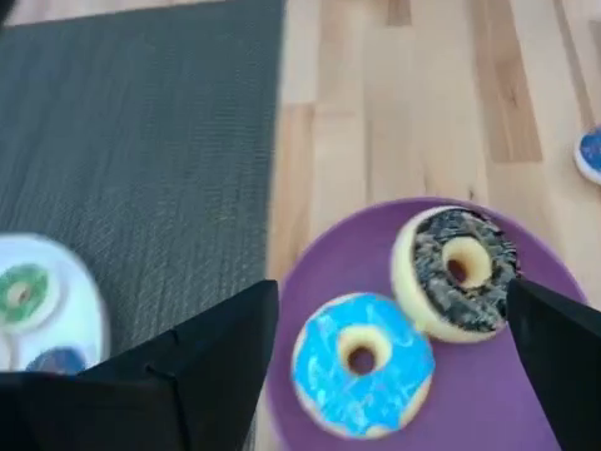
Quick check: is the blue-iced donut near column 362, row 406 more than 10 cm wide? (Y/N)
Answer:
N
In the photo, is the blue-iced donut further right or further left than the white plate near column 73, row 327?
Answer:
Right
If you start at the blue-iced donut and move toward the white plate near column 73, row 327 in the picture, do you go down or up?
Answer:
Up
